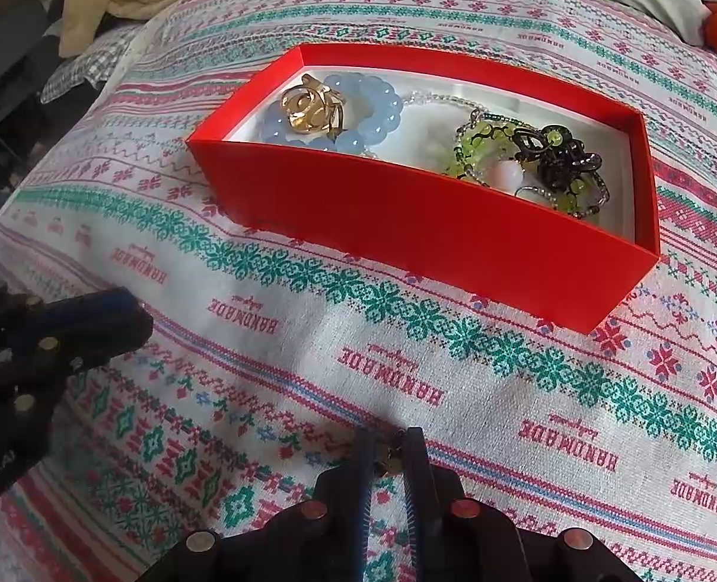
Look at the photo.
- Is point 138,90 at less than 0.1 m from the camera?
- No.
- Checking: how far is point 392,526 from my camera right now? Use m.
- 0.102 m.
